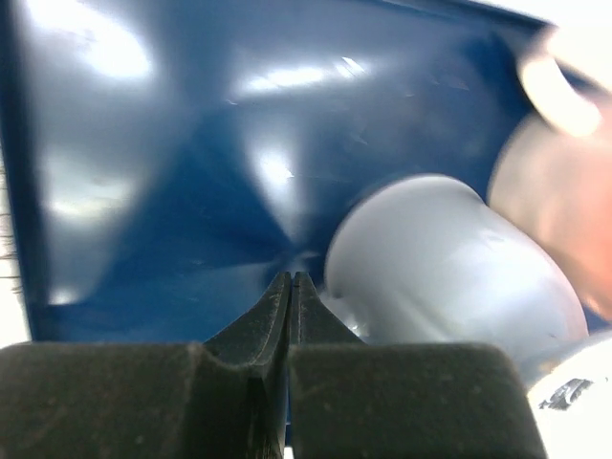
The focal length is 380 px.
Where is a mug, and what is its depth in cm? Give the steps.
Position in the image: (426, 267)
Opposite edges: (329, 249), (566, 279)
Size in the image = sqrt((566 - 329)**2 + (279 - 249)**2) = 239 px
True size ~ 8.7 cm
Depth = focal length * true size / size in the image = 380 * 8.7 / 239 = 13.8 cm
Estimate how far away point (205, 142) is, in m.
0.13
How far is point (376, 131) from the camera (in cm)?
14.8
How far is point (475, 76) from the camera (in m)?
0.15
